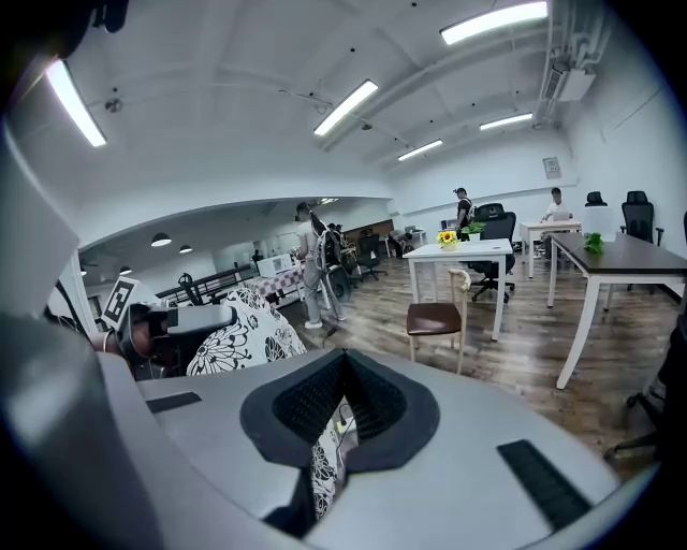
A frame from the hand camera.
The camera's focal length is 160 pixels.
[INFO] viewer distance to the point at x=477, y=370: 0.85 m
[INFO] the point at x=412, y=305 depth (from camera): 1.22 m
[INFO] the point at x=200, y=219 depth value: 4.94 m
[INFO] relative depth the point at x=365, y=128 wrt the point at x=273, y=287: 0.33 m
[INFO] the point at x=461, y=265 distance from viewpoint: 2.98 m
